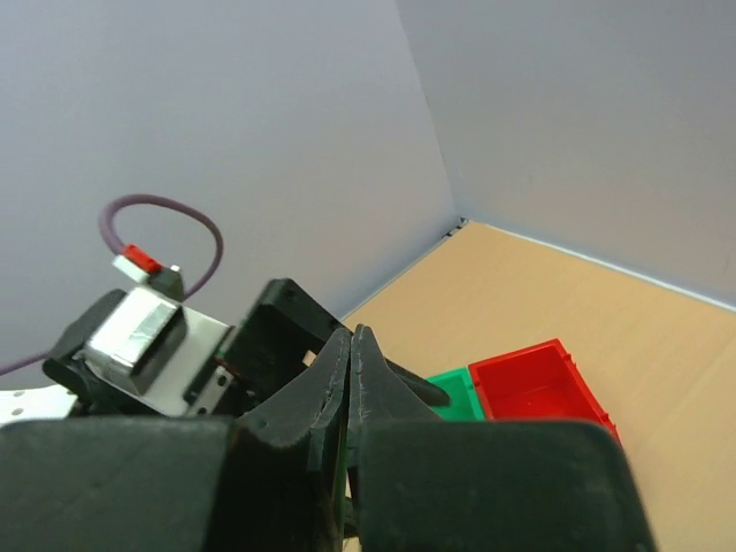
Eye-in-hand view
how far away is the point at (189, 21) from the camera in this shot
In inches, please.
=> 22.8 in
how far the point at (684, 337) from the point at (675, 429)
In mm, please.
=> 143 mm
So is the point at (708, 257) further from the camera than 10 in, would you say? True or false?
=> true
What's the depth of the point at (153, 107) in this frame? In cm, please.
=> 59.6 cm
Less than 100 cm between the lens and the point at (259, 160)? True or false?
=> true
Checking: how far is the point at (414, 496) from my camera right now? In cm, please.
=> 3.0 cm
